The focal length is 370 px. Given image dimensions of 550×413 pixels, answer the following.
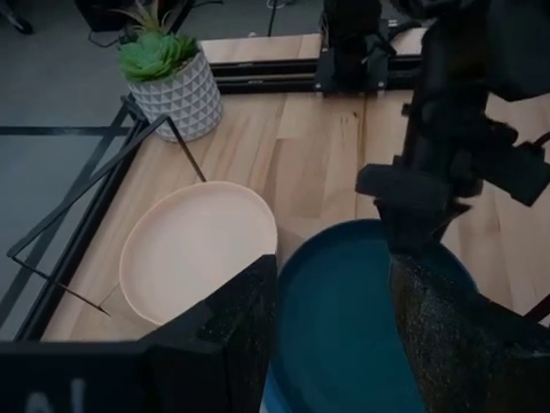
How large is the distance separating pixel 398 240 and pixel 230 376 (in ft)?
0.83

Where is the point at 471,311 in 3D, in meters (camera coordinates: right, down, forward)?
(0.037, 0.020, 0.067)

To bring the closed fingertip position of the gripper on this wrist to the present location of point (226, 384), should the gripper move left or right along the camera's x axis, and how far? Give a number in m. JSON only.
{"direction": "left", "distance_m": 0.027}

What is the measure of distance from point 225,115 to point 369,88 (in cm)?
26.2

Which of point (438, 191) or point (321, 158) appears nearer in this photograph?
point (438, 191)

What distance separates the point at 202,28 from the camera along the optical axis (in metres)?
2.68

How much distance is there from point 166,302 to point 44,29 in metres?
3.35

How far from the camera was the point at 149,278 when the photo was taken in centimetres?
42.8

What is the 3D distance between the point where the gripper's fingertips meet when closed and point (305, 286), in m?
0.27

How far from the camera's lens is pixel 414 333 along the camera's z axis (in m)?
0.09

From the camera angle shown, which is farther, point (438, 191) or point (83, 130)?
point (83, 130)

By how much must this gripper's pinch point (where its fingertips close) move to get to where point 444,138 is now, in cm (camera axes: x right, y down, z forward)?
(10.8, -7.1, 16.0)

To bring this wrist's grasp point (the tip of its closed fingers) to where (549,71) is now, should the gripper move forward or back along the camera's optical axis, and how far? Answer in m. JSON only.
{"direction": "forward", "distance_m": 0.086}

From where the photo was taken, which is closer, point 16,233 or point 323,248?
point 323,248

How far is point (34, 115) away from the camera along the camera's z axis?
229.5 centimetres

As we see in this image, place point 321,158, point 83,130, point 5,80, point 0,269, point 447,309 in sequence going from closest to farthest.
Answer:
point 447,309
point 321,158
point 0,269
point 83,130
point 5,80

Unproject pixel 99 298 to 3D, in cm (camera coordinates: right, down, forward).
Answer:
(-23.0, 12.1, 50.4)

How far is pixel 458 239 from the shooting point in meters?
0.46

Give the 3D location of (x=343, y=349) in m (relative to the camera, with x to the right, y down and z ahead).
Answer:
(0.063, 0.132, 0.337)

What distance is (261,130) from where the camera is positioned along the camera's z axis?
642 millimetres

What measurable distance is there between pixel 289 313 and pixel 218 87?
0.50 metres

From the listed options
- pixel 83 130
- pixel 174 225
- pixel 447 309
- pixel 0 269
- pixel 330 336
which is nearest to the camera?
pixel 447 309

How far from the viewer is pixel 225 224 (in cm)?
45.6

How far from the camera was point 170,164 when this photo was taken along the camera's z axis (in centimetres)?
63.5

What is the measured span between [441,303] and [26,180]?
227.9cm

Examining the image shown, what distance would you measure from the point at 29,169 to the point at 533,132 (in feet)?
7.29

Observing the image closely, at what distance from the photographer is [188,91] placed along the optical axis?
592 mm
